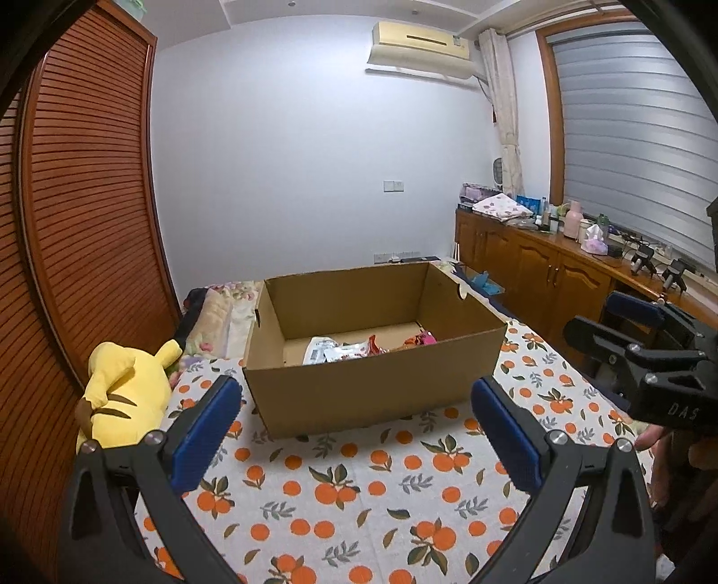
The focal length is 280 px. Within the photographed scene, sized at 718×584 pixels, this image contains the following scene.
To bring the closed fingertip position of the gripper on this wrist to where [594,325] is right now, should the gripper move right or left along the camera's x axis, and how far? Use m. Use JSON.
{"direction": "right", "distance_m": 0.129}

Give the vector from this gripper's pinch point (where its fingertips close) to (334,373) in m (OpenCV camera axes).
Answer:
(-0.022, 0.040, 0.136)

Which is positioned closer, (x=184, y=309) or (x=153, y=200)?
(x=153, y=200)

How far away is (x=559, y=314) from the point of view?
126.3cm

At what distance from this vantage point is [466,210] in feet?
6.78

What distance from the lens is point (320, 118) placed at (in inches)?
67.47

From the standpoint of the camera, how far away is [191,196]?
5.681 feet

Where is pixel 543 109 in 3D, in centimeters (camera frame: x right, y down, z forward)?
(137.6, -139.8, 132.6)

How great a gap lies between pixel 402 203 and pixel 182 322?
1.83 meters

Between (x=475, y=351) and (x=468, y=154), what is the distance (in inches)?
91.79

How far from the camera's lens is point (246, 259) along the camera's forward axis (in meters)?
2.05

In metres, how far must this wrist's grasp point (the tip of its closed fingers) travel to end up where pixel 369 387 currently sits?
0.17

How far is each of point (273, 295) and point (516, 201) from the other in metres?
2.06

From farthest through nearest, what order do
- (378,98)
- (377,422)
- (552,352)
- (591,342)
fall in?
(378,98), (552,352), (377,422), (591,342)

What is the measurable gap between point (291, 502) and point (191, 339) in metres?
0.74

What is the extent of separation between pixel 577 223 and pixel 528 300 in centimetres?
60.3

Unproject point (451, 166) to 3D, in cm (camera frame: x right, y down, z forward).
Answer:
(80.2, -111.7, 206.5)

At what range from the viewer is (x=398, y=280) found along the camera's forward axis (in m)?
0.50

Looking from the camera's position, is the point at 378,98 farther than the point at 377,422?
Yes

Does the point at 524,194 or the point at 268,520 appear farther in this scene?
the point at 524,194

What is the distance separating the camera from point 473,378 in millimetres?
328

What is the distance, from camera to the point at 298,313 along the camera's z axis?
485 millimetres

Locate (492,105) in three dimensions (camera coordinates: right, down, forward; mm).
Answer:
(1237, -1767, 1854)

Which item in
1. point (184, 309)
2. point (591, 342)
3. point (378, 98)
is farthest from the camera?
point (378, 98)

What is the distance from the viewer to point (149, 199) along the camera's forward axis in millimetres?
866

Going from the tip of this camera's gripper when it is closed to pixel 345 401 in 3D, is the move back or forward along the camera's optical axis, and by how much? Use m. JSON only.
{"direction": "forward", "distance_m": 0.161}

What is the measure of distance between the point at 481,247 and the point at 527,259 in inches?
21.05
